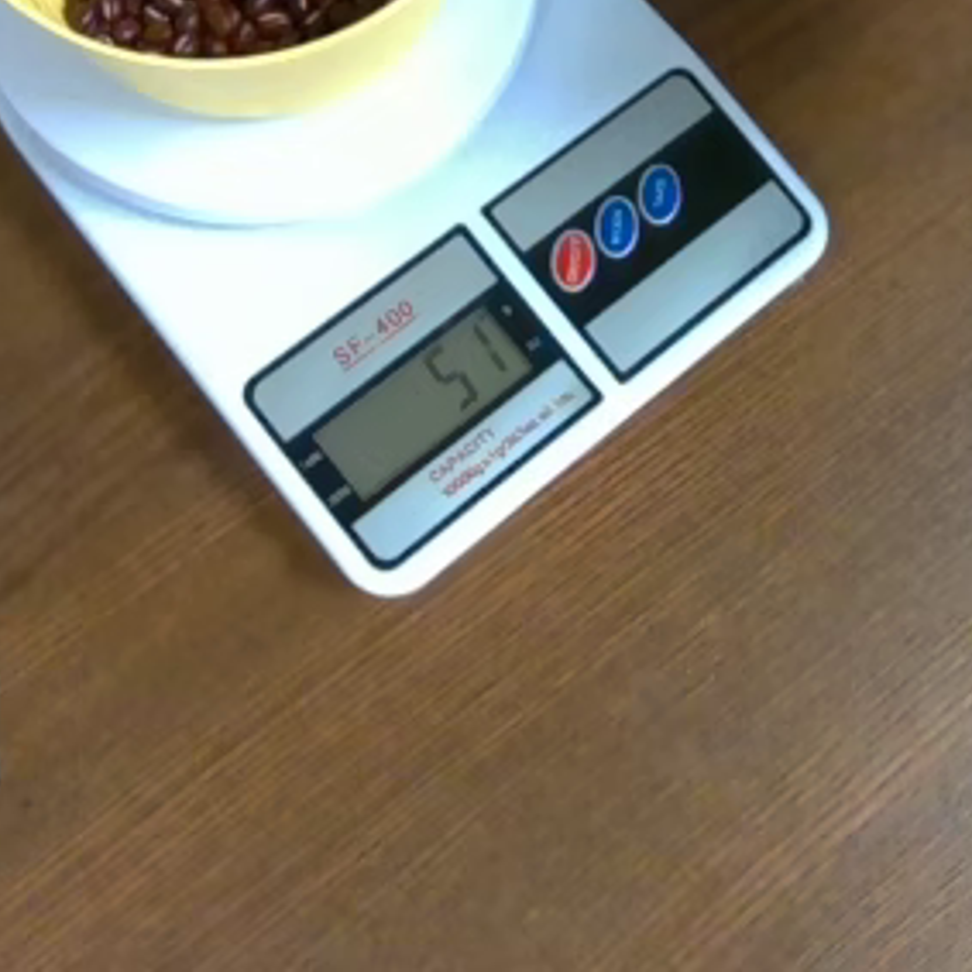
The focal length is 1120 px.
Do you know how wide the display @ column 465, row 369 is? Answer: approximately 0.8in
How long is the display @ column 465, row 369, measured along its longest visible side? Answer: approximately 2.0in
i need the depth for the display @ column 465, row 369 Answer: approximately 10.7in
